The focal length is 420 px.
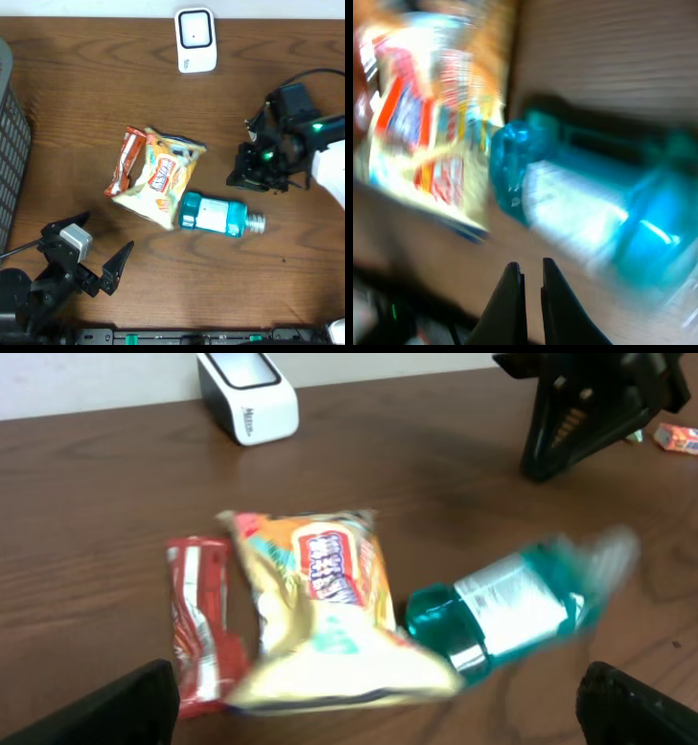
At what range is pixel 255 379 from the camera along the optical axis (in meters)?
0.513

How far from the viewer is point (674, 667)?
33.2 centimetres

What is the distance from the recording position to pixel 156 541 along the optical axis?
382mm

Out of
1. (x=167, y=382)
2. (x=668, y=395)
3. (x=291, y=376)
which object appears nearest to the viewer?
(x=668, y=395)

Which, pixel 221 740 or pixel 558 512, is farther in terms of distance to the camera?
pixel 558 512

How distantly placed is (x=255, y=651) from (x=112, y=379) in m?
0.446

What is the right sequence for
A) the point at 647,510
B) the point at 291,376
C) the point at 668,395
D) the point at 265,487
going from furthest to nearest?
the point at 291,376 > the point at 647,510 > the point at 265,487 > the point at 668,395

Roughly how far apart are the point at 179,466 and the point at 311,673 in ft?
1.093

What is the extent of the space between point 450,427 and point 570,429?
1.309ft

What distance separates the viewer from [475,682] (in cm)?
29.0

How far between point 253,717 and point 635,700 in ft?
0.790

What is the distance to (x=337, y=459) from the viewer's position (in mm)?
525

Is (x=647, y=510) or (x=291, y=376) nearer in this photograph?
(x=647, y=510)

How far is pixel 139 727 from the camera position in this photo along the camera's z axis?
9.0cm

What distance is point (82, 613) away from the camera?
31.7 cm

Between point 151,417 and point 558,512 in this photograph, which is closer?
point 558,512

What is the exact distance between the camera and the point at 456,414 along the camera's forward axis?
67.7 centimetres

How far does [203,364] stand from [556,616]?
0.474m

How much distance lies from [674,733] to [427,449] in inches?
21.14

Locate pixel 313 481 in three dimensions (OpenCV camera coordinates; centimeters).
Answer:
(-3.9, -7.7, 48.1)

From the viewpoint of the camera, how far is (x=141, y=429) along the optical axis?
1.730 ft

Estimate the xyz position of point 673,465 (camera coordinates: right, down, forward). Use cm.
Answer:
(52.0, -13.4, 63.1)

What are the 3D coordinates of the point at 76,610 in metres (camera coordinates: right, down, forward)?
(-0.199, 0.044, 0.319)
